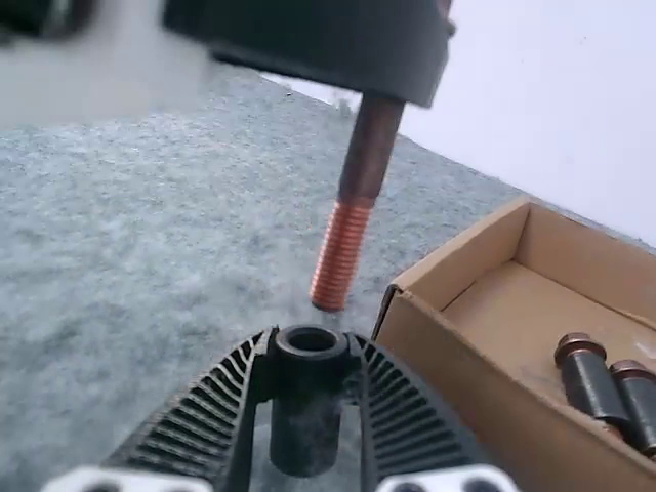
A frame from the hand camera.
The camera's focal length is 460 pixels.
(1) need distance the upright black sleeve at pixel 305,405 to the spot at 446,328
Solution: 57 mm
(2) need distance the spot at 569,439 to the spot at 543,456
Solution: 12 mm
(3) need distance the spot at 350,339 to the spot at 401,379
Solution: 24 mm
